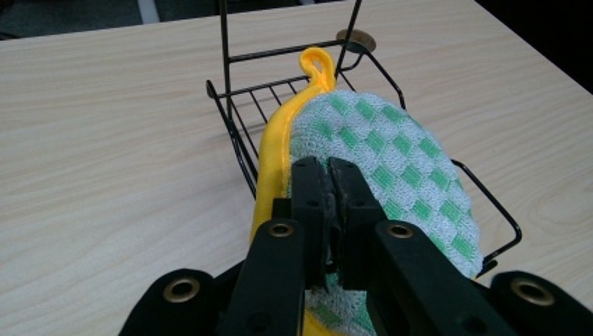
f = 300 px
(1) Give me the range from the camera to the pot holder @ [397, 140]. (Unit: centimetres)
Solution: Approximately 15.3 centimetres
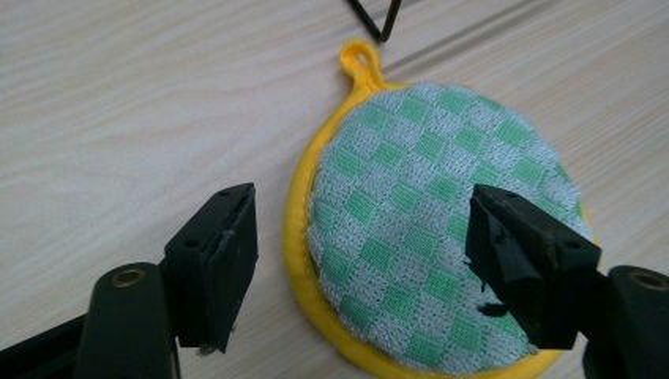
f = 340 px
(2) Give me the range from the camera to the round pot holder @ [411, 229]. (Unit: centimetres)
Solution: Approximately 12.0 centimetres
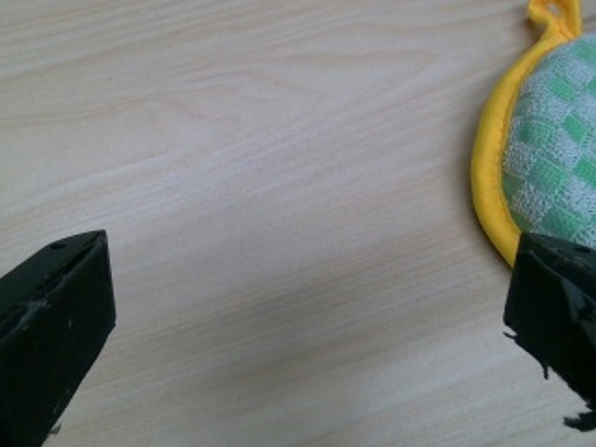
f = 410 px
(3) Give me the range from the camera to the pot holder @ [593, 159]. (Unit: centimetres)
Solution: Approximately 14.8 centimetres
